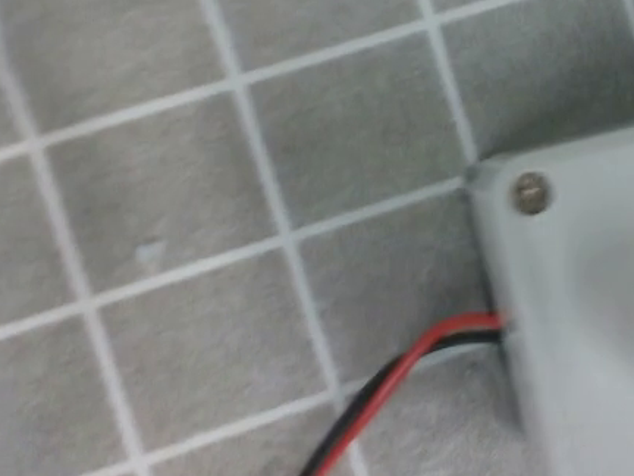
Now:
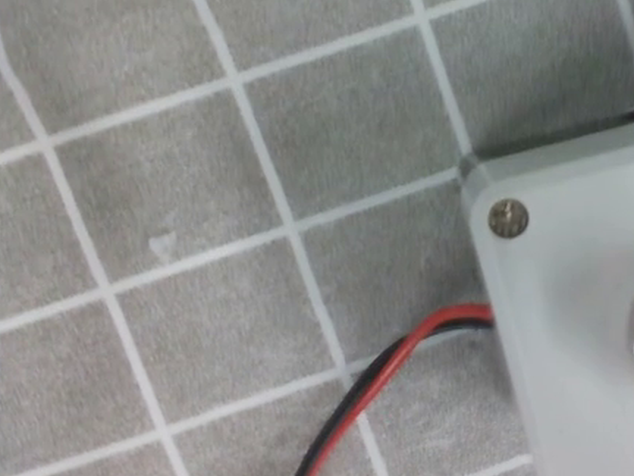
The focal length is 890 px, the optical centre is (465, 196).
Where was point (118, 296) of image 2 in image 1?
[99, 309]
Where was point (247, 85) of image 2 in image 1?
[250, 87]
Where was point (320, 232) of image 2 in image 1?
[318, 242]
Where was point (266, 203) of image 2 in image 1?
[262, 211]
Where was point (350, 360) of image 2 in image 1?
[343, 381]
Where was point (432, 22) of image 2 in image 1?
[441, 27]
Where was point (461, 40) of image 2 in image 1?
[470, 46]
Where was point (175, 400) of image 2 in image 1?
[153, 426]
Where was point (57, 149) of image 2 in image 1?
[47, 150]
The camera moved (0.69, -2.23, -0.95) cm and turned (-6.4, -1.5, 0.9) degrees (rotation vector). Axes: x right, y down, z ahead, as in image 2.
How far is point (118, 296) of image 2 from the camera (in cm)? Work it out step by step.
Same point in image 1: (99, 309)
Lens distortion: small
With the camera's turn undone = (99, 309) rotated by (6.4, 1.5, -0.9) degrees = (130, 214)
Shift in y = 214 - 296 = -82 px
Pixels from centre = 214 - 196 = 18 px
Depth = (focal length · move down - pixels from centre · move ahead) / shift = (890 · (-2.23) - 18 · (-0.95)) / (-82) = (-1984.7 - (-17.1)) / (-82) = -1967.6 / (-82) = 24.0 cm
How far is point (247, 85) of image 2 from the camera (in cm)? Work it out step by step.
Same point in image 1: (250, 87)
Lens distortion: small
With the camera's turn undone = (250, 87) rotated by (6.4, 1.5, -0.9) degrees = (268, -11)
Shift in y = -11 - 85 = -96 px
Pixels from centre = -11 - 196 = -207 px
Depth = (focal length · move down - pixels from centre · move ahead) / shift = (890 · (-2.23) - (-207) · (-0.95)) / (-96) = (-1984.7 - 196.65) / (-96) = -2181.35 / (-96) = 22.7 cm
